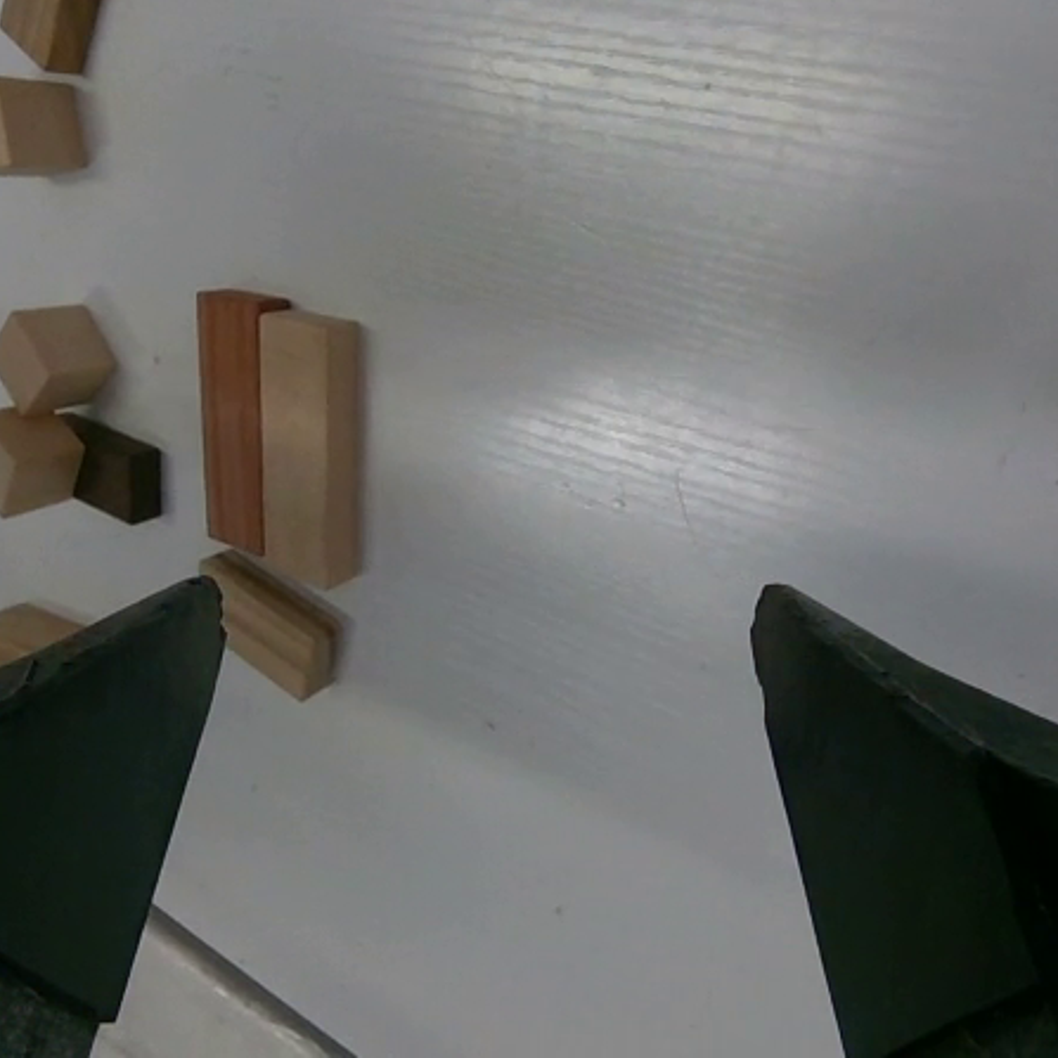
[request] Suppose the tan wood block at (313, 353) gets nudged to the right in the picture; would it end up more centred?
[reply] yes
[request] Pushing the tan wood block at (313, 353) rightward: does that bring it nearer the image centre?
[reply] yes
[request] Would the reddish-brown block at (228, 313) be in the half of this photo touching the neighbouring image if the neighbour went on the left?
[reply] yes
